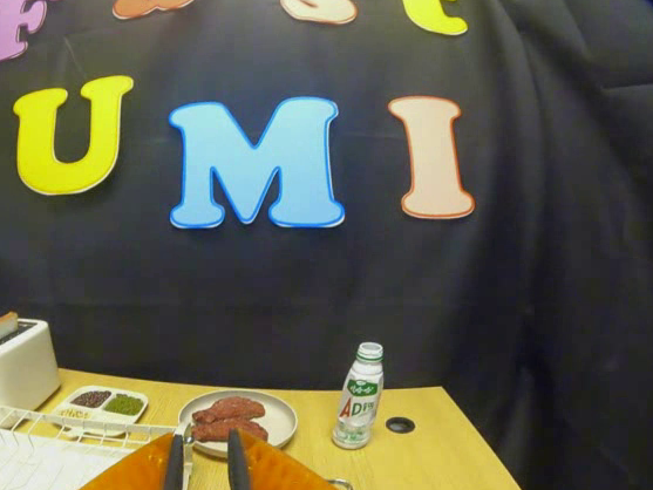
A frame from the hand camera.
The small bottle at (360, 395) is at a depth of 51.7 centimetres.
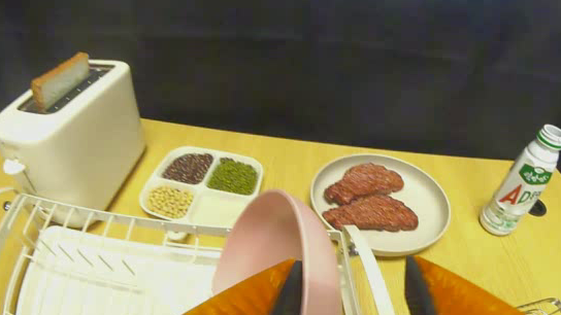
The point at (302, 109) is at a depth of 61.4 centimetres.
